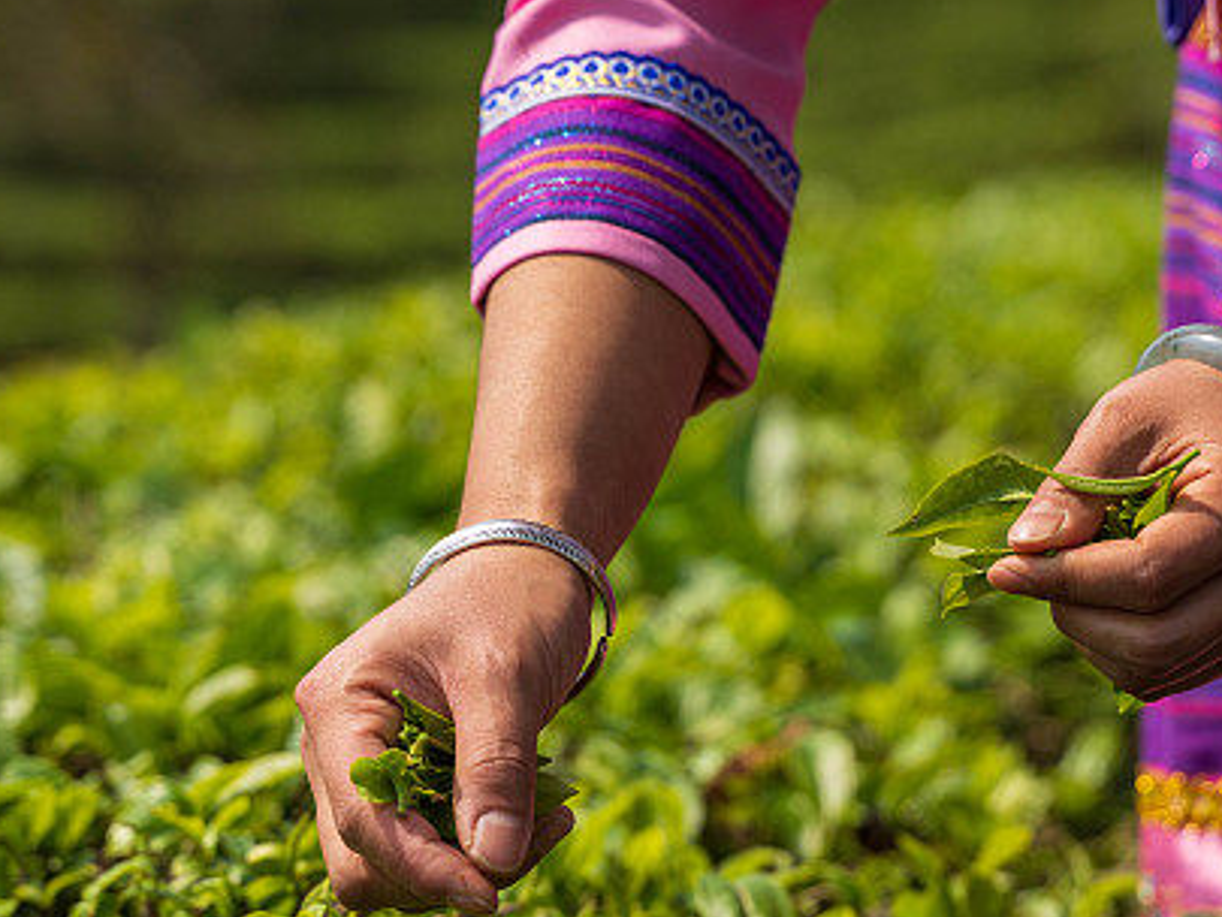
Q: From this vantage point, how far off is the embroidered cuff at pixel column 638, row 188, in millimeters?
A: 998
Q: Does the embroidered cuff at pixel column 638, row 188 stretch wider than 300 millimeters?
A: No
